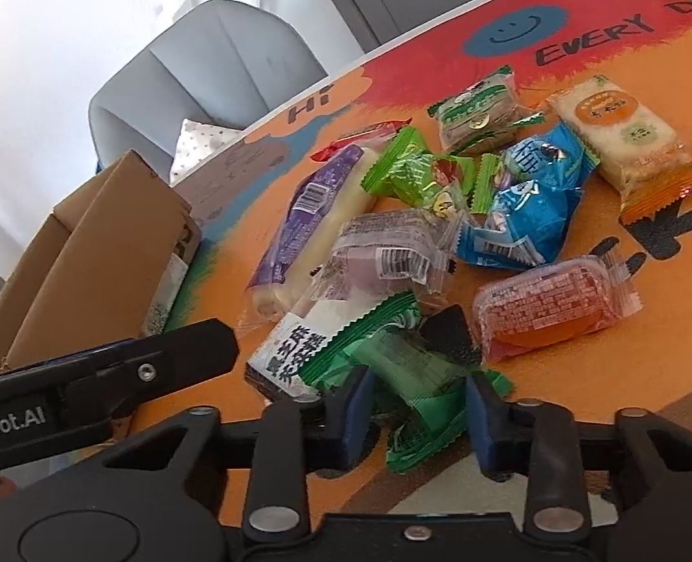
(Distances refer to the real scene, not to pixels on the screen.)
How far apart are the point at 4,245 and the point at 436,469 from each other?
2945 millimetres

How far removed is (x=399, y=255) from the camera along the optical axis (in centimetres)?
18.2

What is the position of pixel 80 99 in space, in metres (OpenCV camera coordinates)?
(-1.197, -0.768, 1.794)

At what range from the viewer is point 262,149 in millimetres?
448

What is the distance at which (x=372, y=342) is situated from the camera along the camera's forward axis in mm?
144

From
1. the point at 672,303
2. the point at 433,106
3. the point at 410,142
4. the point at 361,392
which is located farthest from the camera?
the point at 433,106

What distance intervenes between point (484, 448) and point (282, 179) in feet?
1.033

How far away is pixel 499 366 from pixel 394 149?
0.424 feet

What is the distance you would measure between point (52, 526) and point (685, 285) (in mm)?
187

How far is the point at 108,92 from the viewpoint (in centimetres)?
82.2

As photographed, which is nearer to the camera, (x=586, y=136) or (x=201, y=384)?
(x=586, y=136)

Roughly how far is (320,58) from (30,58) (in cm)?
131.8

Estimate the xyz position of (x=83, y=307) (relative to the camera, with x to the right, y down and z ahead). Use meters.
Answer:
(-0.165, 0.017, 0.270)

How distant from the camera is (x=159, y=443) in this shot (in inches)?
3.29

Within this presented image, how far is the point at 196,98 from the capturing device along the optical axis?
2.907 ft

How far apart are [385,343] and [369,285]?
0.155ft

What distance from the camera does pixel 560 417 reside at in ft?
0.282

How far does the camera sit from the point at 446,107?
0.896ft

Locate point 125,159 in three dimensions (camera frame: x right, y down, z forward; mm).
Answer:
(-167, -87, 327)

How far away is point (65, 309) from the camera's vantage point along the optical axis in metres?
0.259

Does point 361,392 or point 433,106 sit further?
point 433,106

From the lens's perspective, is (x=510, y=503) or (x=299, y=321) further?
(x=299, y=321)

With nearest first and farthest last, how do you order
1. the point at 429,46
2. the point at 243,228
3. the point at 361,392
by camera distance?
the point at 361,392 < the point at 243,228 < the point at 429,46
